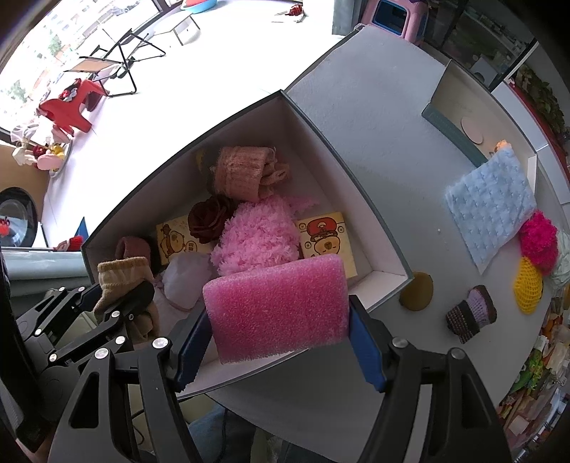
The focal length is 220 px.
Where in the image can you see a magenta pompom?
(538, 242)

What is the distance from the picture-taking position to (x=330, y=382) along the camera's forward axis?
0.24m

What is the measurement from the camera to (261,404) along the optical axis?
0.810ft

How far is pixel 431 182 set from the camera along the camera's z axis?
24.3 cm

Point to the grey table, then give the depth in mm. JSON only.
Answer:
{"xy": [374, 125], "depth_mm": 256}

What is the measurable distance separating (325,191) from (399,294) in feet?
0.52

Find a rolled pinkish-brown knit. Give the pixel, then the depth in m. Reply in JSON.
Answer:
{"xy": [242, 171], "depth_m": 0.185}

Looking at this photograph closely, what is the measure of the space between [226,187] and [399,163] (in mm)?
224

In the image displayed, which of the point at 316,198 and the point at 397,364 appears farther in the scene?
the point at 316,198

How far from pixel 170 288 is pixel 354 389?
265mm

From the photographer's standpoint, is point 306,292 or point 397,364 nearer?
point 397,364

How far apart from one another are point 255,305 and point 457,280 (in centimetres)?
29.4

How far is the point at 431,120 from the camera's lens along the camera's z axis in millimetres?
240

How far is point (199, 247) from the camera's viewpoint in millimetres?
242

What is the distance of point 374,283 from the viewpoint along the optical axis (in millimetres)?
197

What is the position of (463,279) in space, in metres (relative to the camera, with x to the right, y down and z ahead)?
(0.264, 0.053, 0.229)

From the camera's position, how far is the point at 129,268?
143 millimetres

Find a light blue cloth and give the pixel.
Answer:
(492, 207)

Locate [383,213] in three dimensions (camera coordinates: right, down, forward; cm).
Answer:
(12.8, -3.6, 24.9)

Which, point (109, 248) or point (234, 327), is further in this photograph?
point (109, 248)

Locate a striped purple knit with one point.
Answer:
(470,313)

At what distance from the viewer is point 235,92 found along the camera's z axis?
12.67 inches

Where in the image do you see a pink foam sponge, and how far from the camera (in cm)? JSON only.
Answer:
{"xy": [278, 303], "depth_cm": 9.9}
